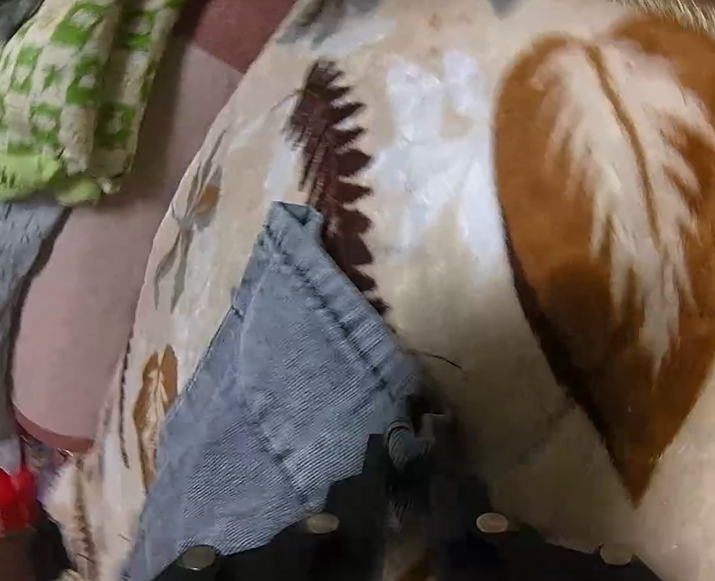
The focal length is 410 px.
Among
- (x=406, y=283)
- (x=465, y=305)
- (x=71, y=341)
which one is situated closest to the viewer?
(x=465, y=305)

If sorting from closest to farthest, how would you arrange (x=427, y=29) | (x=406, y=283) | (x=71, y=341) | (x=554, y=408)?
(x=554, y=408) → (x=406, y=283) → (x=427, y=29) → (x=71, y=341)

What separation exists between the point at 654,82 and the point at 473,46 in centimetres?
9.2

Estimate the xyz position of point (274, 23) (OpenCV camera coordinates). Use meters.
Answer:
(-0.093, -0.280, 0.350)

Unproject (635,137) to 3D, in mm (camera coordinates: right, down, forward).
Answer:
(80, -49, 93)

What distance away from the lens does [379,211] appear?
6.81 inches

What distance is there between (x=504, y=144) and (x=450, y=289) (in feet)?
0.190

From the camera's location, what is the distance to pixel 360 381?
0.467ft

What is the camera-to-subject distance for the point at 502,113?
0.452ft

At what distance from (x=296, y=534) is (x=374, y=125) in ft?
0.585

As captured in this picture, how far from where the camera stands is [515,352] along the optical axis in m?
0.116

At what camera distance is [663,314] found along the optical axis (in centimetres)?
8.4

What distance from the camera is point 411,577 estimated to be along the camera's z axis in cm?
10.9

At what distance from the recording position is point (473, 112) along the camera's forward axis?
14.8 cm

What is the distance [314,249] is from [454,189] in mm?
65

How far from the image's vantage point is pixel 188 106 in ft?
1.191

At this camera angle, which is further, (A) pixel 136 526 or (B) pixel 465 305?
(A) pixel 136 526

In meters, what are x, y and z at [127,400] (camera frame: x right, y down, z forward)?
(-0.260, 0.113, 0.387)

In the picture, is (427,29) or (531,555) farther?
(427,29)

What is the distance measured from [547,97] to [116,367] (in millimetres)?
572

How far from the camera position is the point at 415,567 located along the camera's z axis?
0.359ft

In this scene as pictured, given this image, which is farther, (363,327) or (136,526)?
(136,526)

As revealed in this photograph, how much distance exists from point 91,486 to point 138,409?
1.051ft
